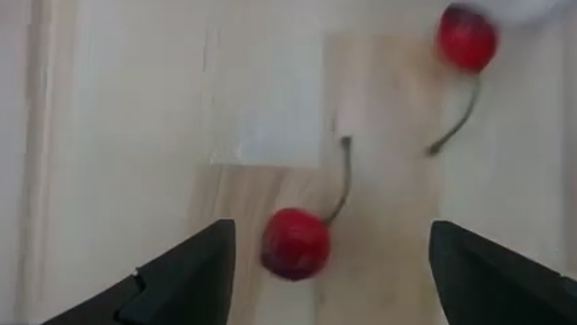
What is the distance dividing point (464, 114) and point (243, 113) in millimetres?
78

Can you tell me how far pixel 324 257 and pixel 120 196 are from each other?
73 mm

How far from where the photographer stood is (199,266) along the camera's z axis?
77 millimetres

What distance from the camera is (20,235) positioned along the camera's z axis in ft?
0.486

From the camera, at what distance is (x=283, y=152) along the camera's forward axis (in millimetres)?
152

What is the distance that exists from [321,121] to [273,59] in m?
0.028

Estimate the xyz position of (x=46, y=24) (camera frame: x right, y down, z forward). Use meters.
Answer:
(-0.085, -0.049, 0.153)

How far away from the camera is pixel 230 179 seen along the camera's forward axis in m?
0.151

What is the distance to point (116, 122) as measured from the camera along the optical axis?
152 mm

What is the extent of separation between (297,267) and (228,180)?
0.039m

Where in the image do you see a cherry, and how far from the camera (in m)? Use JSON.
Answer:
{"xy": [297, 241], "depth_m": 0.133}

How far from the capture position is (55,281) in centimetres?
14.7

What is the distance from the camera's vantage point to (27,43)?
153 millimetres

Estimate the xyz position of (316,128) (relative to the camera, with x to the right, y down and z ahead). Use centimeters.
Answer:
(1.0, -1.2, 15.3)

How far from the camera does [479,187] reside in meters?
0.152
